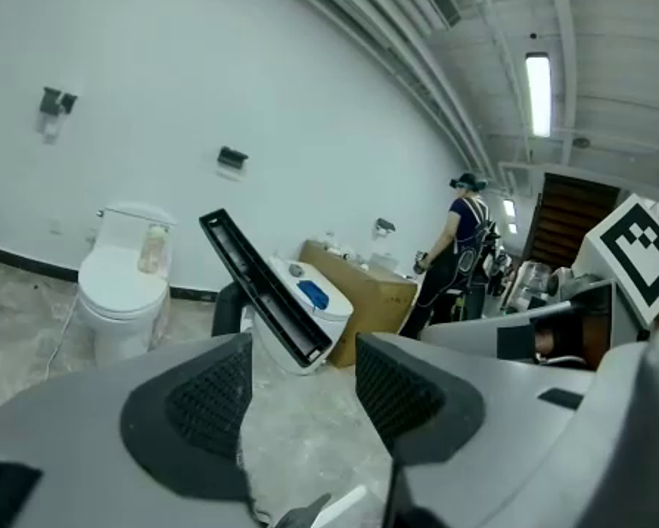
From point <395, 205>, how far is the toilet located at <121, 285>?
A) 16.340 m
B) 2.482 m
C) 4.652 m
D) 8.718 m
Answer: B
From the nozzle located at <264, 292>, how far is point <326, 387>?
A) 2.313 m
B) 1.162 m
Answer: B
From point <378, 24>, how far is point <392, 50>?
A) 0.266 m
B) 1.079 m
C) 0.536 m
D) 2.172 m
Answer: C
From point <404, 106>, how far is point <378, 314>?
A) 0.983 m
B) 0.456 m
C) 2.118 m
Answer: C
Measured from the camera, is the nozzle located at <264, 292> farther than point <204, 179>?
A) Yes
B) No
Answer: B
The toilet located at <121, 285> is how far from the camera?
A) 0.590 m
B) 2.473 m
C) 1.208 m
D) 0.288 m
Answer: A
